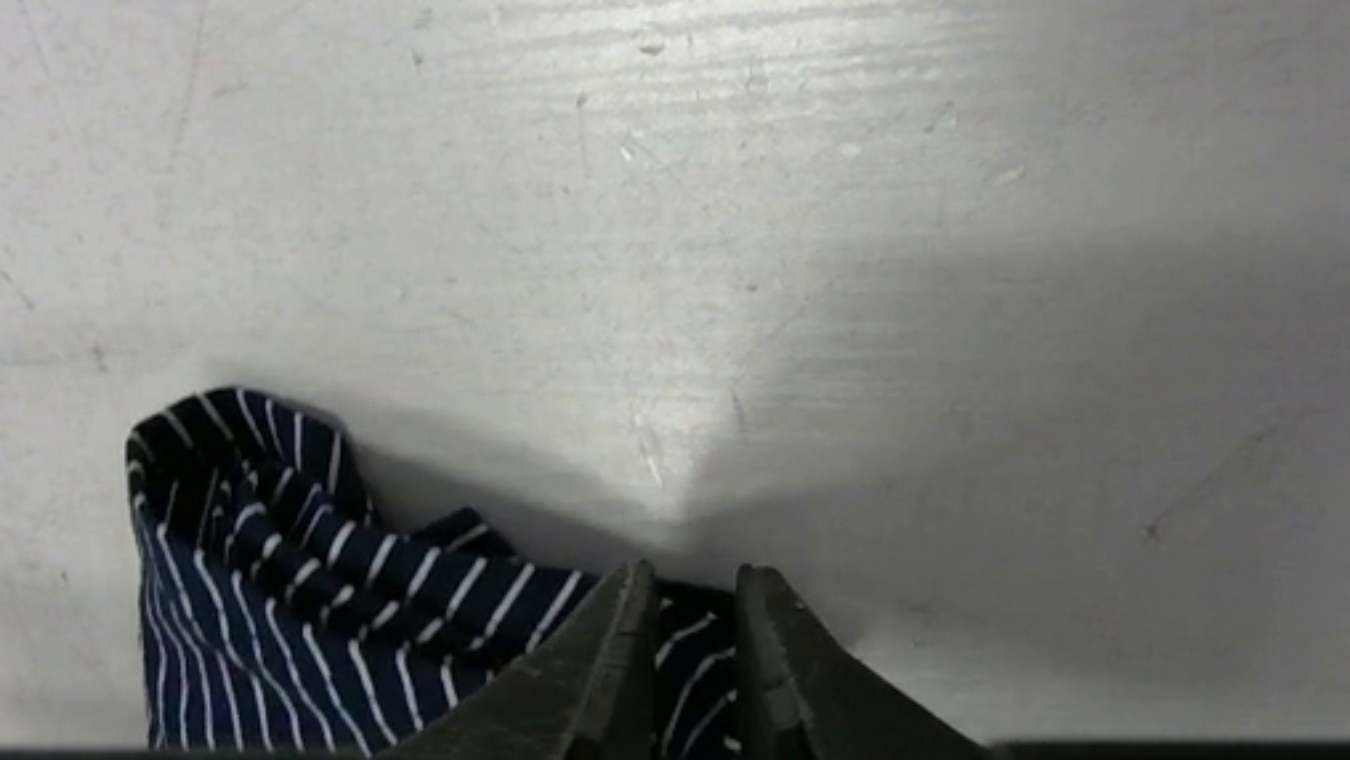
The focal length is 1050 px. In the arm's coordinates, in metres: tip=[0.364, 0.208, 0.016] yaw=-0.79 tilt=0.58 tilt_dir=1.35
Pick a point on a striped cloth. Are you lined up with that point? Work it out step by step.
Striped cloth: at (304, 628)
Where the gripper would land: (698, 537)
Offset right in the picture ~ -0.061 m
Offset up in the picture ~ -0.019 m
Picture right, in the arm's axes = (cos(yaw), sin(yaw)) = (cos(-0.79), sin(-0.79)) = (0.704, -0.710)
Picture up, in the arm's axes = (-sin(yaw), cos(yaw)) = (0.710, 0.704)
Move = offset right * picture right + offset up * picture up = -0.061 * (0.704, -0.710) + (-0.019) * (0.710, 0.704) = (-0.056, 0.030) m
New position = tip + move = (0.364, 0.208) + (-0.056, 0.030) = (0.308, 0.238) m
Distance to move = sqrt((-0.056)**2 + 0.030**2) = 0.064 m
Lined up (within 0.02 m)? 0.064 >= 0.02, so no
